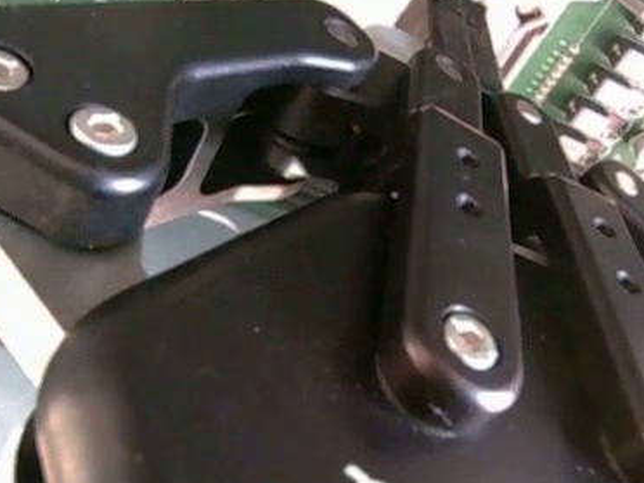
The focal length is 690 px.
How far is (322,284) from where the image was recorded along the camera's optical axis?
3.37 inches

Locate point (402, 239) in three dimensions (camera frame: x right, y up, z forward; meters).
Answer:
(0.011, 0.000, 0.091)

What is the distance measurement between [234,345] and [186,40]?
55 mm

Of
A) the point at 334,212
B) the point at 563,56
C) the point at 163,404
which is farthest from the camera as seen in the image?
the point at 563,56

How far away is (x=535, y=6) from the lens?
17.2cm

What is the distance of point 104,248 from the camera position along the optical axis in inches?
3.51

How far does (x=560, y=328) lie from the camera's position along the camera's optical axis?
0.096 metres

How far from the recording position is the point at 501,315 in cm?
8.3

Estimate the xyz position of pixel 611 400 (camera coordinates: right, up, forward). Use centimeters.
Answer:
(3.6, -2.0, 8.3)

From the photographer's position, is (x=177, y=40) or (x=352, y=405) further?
(x=177, y=40)

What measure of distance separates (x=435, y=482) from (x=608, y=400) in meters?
0.029

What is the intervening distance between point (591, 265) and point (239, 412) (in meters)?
0.059

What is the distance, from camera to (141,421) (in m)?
0.065

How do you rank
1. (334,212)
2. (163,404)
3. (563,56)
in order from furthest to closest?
(563,56), (334,212), (163,404)

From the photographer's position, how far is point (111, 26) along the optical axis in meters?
0.103

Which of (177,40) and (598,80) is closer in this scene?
(177,40)

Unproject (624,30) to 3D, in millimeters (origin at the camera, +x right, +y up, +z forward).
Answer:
(79, 55, 174)

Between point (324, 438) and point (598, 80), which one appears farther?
point (598, 80)

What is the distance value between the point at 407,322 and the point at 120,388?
3.1 centimetres

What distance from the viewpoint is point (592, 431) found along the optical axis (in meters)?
0.082

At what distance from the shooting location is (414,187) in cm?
9.8

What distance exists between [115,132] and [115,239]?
0.044 ft
